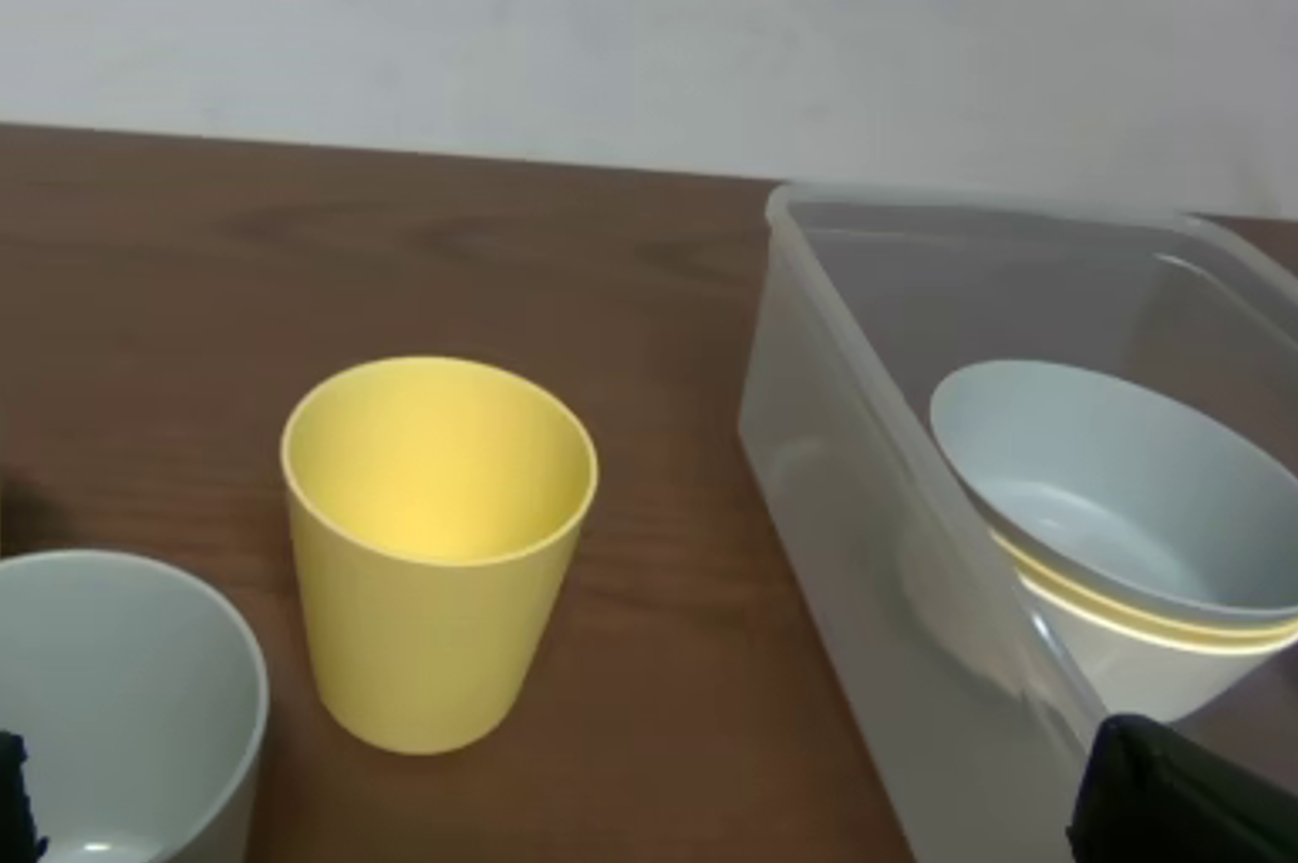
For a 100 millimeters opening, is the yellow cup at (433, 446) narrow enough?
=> yes
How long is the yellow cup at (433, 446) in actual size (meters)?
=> 0.103 meters
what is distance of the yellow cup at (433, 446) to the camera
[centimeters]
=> 30.0 centimeters
